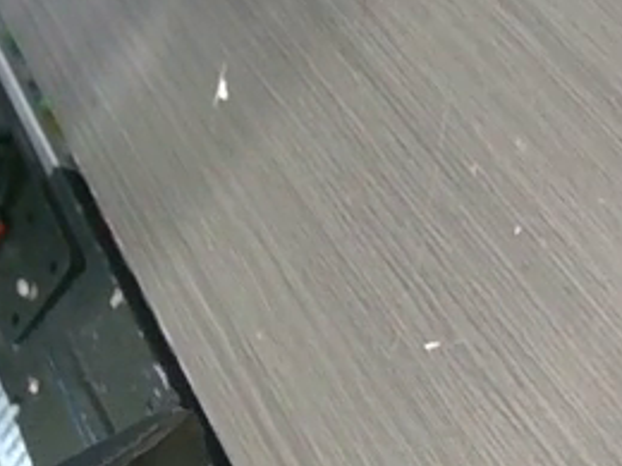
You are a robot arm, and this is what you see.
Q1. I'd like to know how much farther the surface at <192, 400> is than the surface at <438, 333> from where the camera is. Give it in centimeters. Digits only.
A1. 9.9

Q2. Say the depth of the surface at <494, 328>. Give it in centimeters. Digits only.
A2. 38.7

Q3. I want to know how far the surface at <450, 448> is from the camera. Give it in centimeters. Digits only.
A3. 38.9

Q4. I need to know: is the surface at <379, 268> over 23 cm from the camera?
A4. yes

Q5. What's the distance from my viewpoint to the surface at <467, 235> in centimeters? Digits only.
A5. 40.5

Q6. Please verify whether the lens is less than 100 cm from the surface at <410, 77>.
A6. yes

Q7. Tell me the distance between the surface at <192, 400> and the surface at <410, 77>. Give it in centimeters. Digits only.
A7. 18.5

